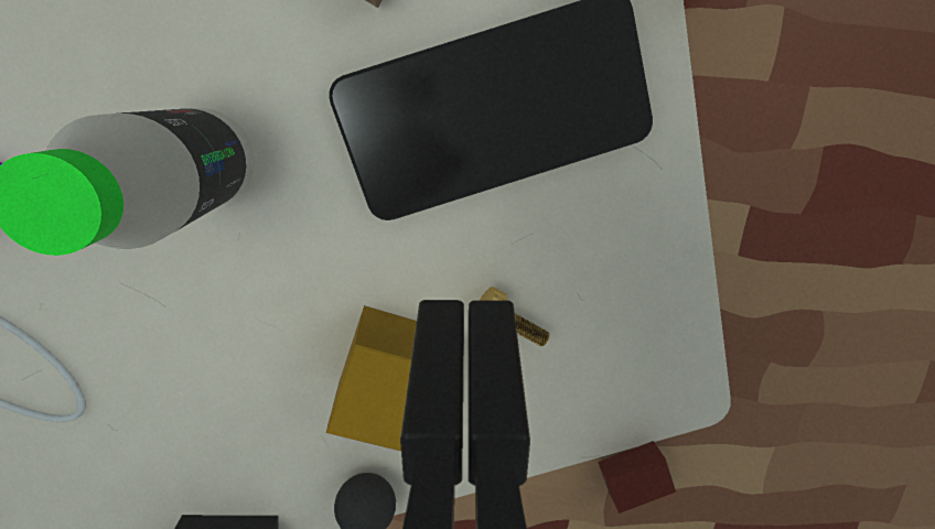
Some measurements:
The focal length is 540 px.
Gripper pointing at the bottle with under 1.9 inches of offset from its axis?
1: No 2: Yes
1: No
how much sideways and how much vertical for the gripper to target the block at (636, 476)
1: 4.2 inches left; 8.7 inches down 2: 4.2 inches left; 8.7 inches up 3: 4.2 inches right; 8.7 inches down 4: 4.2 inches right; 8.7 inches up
3: 4.2 inches right; 8.7 inches down
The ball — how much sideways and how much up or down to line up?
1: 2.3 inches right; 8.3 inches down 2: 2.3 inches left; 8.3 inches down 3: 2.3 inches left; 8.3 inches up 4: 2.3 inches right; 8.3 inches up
2: 2.3 inches left; 8.3 inches down
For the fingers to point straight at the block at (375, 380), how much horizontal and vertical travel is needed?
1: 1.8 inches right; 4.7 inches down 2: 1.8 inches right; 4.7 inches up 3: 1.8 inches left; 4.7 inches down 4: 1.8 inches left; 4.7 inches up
3: 1.8 inches left; 4.7 inches down
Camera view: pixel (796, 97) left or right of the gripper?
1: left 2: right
2: right
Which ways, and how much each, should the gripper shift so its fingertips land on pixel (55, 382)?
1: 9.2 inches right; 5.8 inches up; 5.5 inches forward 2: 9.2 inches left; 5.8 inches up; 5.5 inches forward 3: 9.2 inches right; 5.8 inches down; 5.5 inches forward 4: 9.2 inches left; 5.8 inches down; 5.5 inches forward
4: 9.2 inches left; 5.8 inches down; 5.5 inches forward
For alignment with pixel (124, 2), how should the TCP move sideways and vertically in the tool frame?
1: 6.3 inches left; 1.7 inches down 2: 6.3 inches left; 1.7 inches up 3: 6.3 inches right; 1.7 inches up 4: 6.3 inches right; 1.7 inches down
2: 6.3 inches left; 1.7 inches up
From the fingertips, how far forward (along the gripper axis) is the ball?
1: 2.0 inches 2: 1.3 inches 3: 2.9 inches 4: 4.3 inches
4: 4.3 inches
